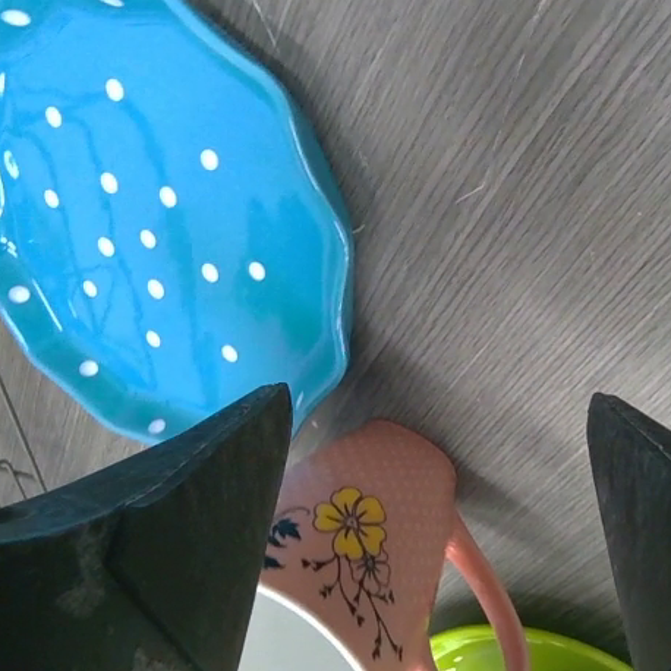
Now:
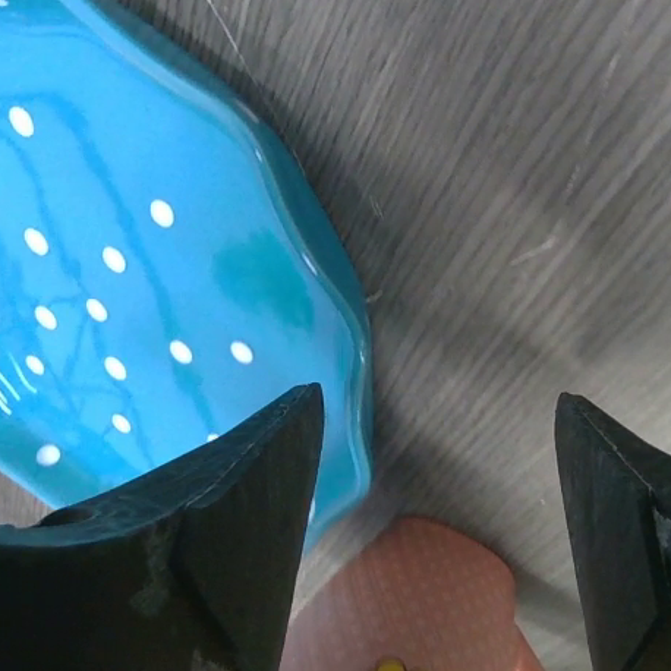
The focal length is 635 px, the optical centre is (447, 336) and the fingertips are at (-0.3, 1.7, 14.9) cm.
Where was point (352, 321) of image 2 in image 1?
[342, 247]
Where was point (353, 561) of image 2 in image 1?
[322, 451]
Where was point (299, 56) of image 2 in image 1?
[317, 50]
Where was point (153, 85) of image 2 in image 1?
[215, 65]
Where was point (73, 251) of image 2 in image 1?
[137, 190]
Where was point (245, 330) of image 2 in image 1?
[262, 254]
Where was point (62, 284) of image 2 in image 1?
[123, 218]
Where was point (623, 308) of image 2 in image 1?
[531, 235]
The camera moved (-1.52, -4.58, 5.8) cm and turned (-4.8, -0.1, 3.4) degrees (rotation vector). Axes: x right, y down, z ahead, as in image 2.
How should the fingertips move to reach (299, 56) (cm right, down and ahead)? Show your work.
In image 1: (317, 50)
Lens distortion: small
Without the rotation = (317, 50) rotated by (4.8, 0.1, -3.4) degrees = (294, -8)
Parallax in y = -8 - 56 = -64 px
Pixels from centre = -8 - 336 = -344 px
Depth = (focal length × move down - pixels from centre × move ahead) / parallax = (635 × (-4.58) - (-344) × 5.8) / (-64) = (-2908.3 - (-1995.2)) / (-64) = -913.1 / (-64) = 14.3 cm
Right of the camera = (x - centre x) × depth / focal length = (299 - 447) × 14.3 / 635 = -3.3 cm
Down from the camera = (y - centre y) × depth / focal length = (56 - 336) × 14.3 / 635 = -6.3 cm
Offset = (right, down, depth) - fingertips = (-3.3, -6.3, 14.3) - (-0.3, 1.7, 14.9) = (-3.0, -8.0, -0.6) cm
Between the fingers? no
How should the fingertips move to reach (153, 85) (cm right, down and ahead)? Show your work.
In image 1: (215, 65)
Lens distortion: small
Without the rotation = (215, 65) rotated by (4.8, 0.1, -3.4) degrees = (189, 15)
Parallax in y = 15 - 85 = -70 px
Pixels from centre = 15 - 336 = -321 px
Depth = (focal length × move down - pixels from centre × move ahead) / parallax = (635 × (-4.58) - (-321) × 5.8) / (-70) = (-2908.3 - (-1861.8)) / (-70) = -1046.5 / (-70) = 14.9 cm
Right of the camera = (x - centre x) × depth / focal length = (153 - 447) × 14.9 / 635 = -6.9 cm
Down from the camera = (y - centre y) × depth / focal length = (85 - 336) × 14.9 / 635 = -5.9 cm
Offset = (right, down, depth) - fingertips = (-6.9, -5.9, 14.9) - (-0.3, 1.7, 14.9) = (-6.6, -7.6, 0.0) cm
Between the fingers? no
